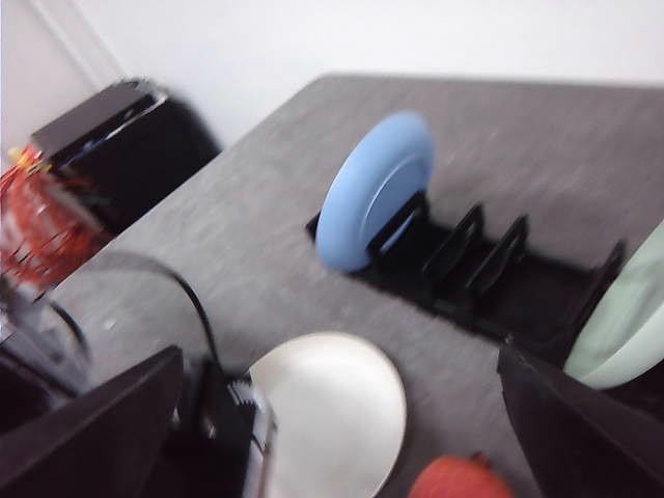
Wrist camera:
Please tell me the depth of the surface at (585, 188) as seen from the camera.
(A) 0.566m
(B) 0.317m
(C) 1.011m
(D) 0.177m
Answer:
A
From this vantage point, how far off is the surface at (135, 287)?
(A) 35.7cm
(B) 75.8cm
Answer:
B
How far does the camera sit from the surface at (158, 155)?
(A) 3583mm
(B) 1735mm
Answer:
B
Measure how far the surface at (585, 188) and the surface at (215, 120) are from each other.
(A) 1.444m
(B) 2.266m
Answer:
A
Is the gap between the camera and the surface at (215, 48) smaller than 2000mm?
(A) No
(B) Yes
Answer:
B
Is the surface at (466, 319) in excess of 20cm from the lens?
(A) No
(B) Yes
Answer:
B
